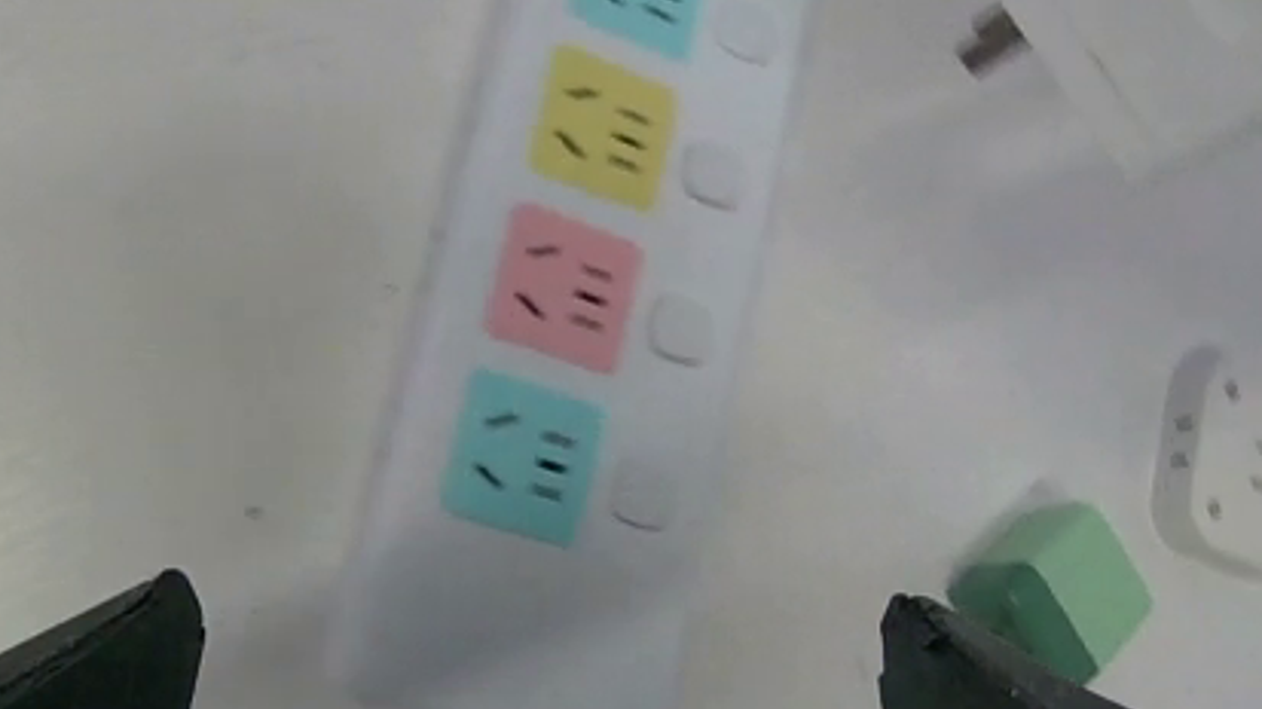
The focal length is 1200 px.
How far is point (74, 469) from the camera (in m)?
0.264
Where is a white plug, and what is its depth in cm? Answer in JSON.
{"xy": [1242, 499], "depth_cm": 37.7}
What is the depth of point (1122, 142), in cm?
21.9
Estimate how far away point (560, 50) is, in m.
0.287
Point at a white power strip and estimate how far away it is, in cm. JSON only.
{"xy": [520, 573], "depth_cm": 27.0}
